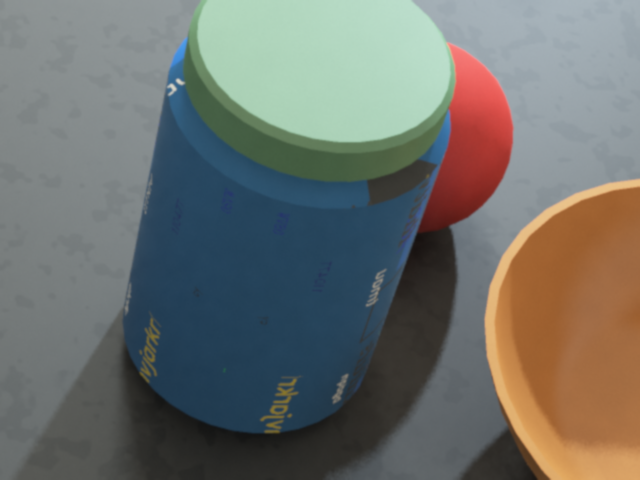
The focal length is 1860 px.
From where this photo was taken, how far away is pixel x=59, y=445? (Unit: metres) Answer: Roughly 0.555m.
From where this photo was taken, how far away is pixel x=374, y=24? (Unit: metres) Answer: Roughly 0.509m.
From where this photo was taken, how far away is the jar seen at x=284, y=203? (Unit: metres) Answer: Roughly 0.488m.
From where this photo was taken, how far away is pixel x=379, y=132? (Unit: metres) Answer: Roughly 0.482m.
